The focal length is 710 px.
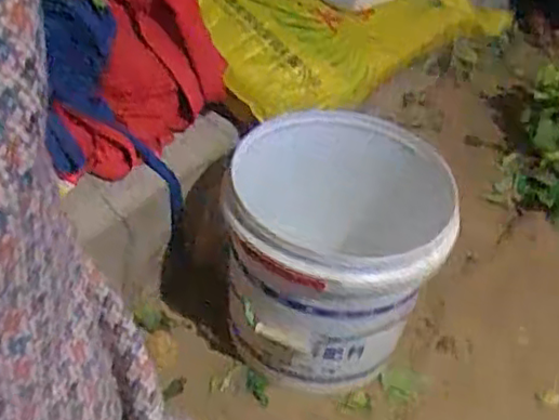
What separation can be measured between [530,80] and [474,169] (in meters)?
0.20

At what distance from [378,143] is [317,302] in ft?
0.74

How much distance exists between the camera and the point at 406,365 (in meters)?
0.94

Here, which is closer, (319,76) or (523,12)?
(319,76)

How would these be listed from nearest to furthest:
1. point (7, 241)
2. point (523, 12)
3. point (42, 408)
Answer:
point (7, 241) < point (42, 408) < point (523, 12)

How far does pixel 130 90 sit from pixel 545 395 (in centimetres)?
63.1

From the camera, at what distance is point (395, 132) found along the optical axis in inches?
33.64

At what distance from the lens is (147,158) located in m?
0.85

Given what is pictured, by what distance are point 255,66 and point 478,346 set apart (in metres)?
0.47

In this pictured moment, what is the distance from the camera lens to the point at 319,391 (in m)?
0.87

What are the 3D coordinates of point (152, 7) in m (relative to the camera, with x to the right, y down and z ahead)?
(-0.158, -0.253, 0.880)

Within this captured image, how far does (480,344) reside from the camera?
0.95 metres

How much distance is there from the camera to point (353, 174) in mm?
903

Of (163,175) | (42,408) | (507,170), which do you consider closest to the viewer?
(42,408)

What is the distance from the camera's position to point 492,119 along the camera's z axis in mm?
1324

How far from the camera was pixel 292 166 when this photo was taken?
3.017 feet

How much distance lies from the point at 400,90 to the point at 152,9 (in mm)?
567

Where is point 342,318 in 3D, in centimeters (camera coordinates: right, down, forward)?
(6.6, 11.5, 76.4)

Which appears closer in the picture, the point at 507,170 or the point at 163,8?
the point at 163,8

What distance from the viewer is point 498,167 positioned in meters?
1.25

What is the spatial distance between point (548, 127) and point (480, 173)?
0.15 m

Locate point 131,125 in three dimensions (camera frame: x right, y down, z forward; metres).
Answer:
(-0.181, -0.104, 0.866)

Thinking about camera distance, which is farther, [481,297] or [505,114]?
[505,114]
